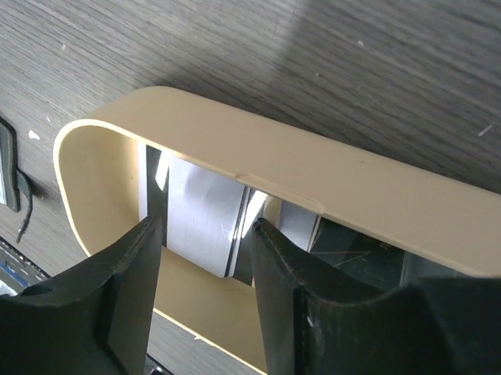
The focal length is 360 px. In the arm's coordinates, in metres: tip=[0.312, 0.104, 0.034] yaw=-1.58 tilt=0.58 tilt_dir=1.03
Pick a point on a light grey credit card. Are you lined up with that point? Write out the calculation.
Light grey credit card: at (204, 197)
Where the gripper would land: (213, 213)
Error right in the picture ≈ -0.004 m
Error up in the picture ≈ 0.007 m
Picture right, in the arm's axes = (cos(yaw), sin(yaw)) = (cos(-1.58), sin(-1.58)) = (-0.009, -1.000)
Picture up, in the arm's axes = (-sin(yaw), cos(yaw)) = (1.000, -0.009)
Move = error right × picture right + error up × picture up = -0.004 × (-0.009, -1.000) + 0.007 × (1.000, -0.009) = (0.007, 0.004) m
Target = tip + move = (0.312, 0.104) + (0.007, 0.004) = (0.319, 0.108) m
Length of the move = √(0.007² + 0.004²) = 0.008 m
Lined up (within 0.02 m)? 0.008 < 0.02, so yes
